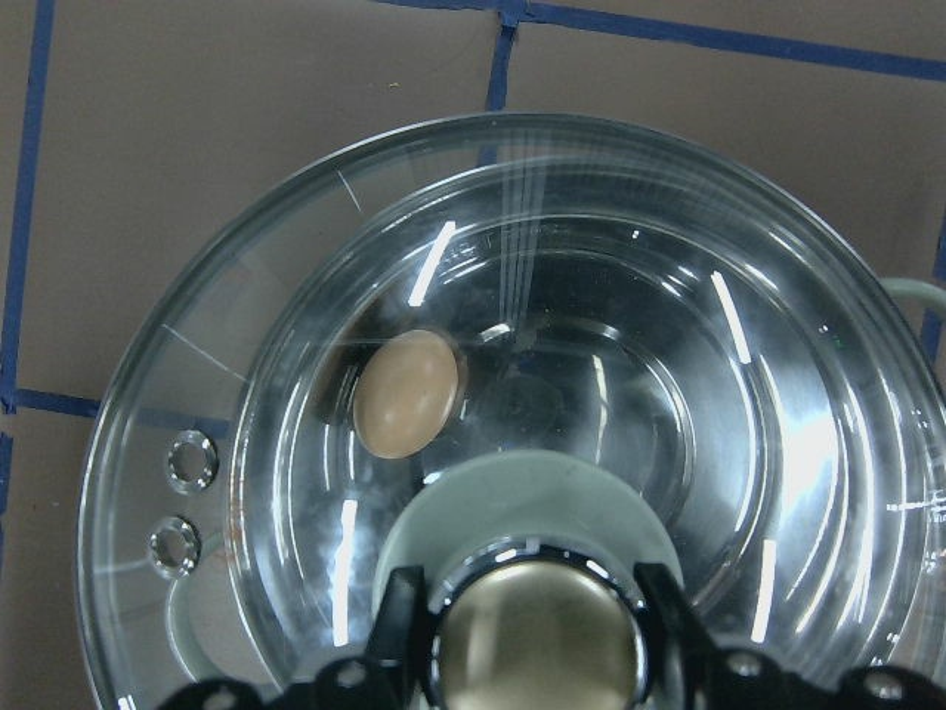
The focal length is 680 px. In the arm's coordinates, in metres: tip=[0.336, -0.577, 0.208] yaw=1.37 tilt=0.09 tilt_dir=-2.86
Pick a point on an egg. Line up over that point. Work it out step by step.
Egg: pixel (408, 383)
Where the gripper would land: (528, 607)
Offset right in the image ≈ -0.044 m
Offset up in the image ≈ 0.046 m
Image right, in the arm's axes = (cos(yaw), sin(yaw)) = (cos(1.37), sin(1.37)) = (0.199, 0.980)
Image up, in the arm's axes = (-sin(yaw), cos(yaw)) = (-0.980, 0.199)
Move = offset right · image right + offset up · image up = -0.044 · (0.199, 0.980) + 0.046 · (-0.980, 0.199) = (-0.054, -0.034) m
Target = tip + move = (0.336, -0.577) + (-0.054, -0.034) = (0.282, -0.611) m
Distance to move = √((-0.054)² + (-0.034)²) = 0.064 m
Already lined up (within 0.02 m)? 0.064 ≥ 0.02, so no
